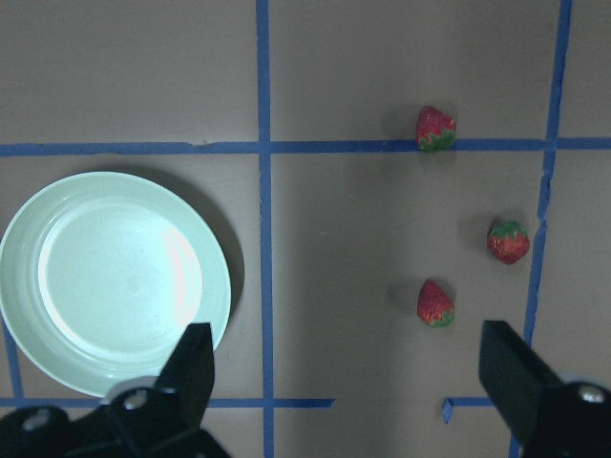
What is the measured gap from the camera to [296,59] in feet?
1.168

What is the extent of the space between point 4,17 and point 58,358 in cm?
28.7

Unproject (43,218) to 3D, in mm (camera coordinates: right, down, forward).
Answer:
(-225, -7, 371)

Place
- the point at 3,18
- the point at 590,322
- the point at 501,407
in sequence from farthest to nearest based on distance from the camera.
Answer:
the point at 590,322
the point at 3,18
the point at 501,407

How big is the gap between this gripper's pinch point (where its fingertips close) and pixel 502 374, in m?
0.053

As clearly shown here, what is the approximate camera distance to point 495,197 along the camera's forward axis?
382 mm

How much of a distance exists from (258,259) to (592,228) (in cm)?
29.3

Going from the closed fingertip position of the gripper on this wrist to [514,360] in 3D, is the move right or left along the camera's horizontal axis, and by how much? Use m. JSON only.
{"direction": "right", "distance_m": 0.043}

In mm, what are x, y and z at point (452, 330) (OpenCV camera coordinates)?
(128, 95, 410)

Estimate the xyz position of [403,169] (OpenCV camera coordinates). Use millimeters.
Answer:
(76, -49, 376)

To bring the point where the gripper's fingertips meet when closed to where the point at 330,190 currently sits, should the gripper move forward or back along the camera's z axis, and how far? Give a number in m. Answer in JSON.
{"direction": "forward", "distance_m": 0.221}

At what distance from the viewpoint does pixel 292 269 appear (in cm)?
39.5

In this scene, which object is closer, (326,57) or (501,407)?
(501,407)

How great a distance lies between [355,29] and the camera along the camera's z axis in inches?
13.81

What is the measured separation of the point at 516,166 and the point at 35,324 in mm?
437

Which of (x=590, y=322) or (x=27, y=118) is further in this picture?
(x=590, y=322)

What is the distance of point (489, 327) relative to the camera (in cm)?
13.9

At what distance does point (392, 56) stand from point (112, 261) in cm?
29.2

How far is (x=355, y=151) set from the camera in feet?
1.222

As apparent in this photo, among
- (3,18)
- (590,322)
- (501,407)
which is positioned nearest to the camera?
(501,407)

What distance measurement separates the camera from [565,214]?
1.264 ft

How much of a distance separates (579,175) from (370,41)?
208 millimetres

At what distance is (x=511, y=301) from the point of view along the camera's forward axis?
15.88 inches

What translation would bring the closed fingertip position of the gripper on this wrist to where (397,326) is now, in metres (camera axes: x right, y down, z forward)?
(0.066, 0.052, 0.249)

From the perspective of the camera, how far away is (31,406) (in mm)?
427

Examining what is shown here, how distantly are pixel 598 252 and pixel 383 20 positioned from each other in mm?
273
